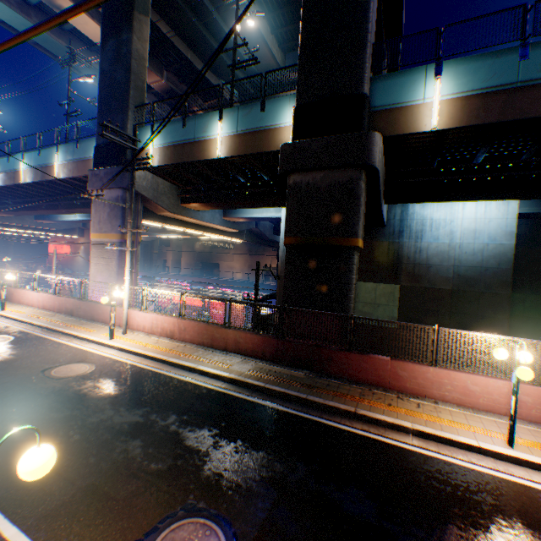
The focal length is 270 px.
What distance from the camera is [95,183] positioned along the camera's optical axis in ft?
57.6

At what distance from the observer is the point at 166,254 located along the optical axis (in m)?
72.0

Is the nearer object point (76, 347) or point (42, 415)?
point (42, 415)

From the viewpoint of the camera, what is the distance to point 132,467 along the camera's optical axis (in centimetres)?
516

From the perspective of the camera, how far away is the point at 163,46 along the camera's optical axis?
26750 millimetres

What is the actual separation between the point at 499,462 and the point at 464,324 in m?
13.4

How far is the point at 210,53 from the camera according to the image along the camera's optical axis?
83.3ft

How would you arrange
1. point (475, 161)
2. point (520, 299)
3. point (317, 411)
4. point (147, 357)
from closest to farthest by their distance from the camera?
1. point (317, 411)
2. point (147, 357)
3. point (475, 161)
4. point (520, 299)

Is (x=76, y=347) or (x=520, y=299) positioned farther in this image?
(x=520, y=299)

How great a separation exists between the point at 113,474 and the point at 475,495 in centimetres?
671

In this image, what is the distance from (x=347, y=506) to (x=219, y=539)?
2.18 metres

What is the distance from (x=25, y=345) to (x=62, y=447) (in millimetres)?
8304

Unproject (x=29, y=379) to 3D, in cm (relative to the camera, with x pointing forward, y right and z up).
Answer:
(836, -746, -338)

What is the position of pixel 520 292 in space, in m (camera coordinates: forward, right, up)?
(17.73, 16.38, -1.41)

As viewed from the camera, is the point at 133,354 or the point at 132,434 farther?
the point at 133,354

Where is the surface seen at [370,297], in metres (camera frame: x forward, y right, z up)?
(19.53, 7.23, -1.98)

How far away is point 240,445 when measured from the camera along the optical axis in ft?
19.6

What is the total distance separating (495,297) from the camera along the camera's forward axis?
16516mm

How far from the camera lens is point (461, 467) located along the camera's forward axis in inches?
227

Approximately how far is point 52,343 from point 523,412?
16941mm

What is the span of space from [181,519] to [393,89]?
14.5 metres

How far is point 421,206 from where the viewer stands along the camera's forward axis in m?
18.2

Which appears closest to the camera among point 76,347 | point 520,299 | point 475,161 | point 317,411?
point 317,411
